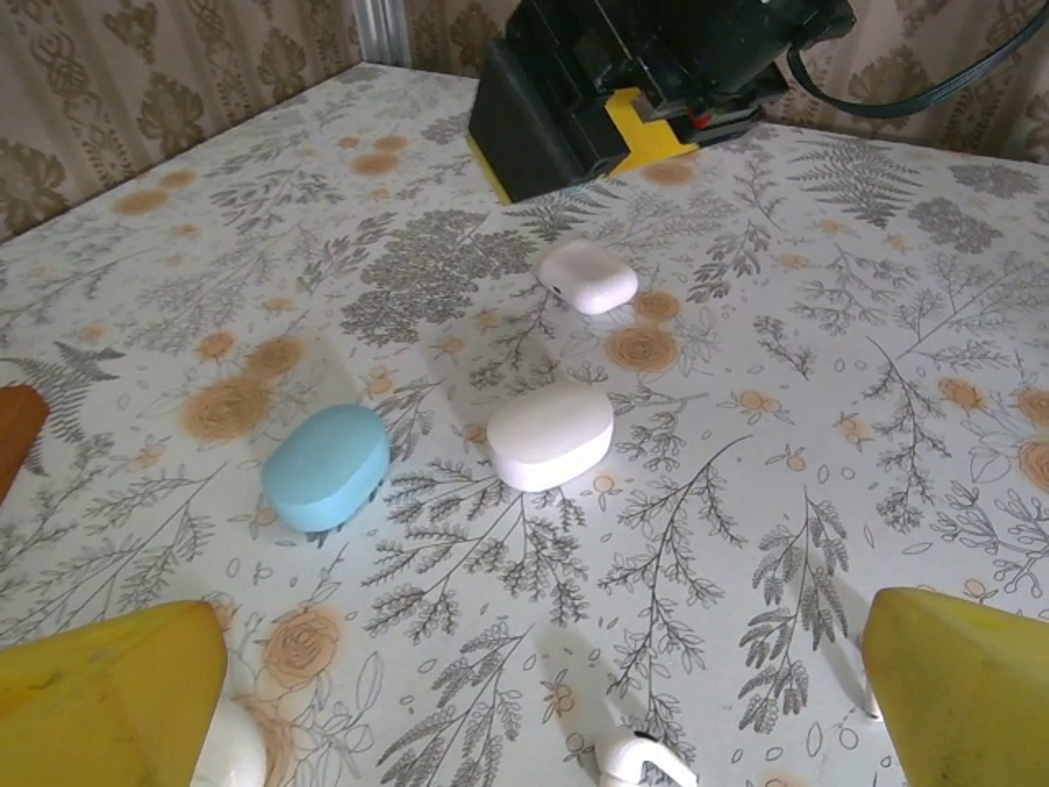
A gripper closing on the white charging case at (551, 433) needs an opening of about 5.8cm.
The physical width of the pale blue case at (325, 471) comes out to 5.8cm.
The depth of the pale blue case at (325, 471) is 26.2cm.
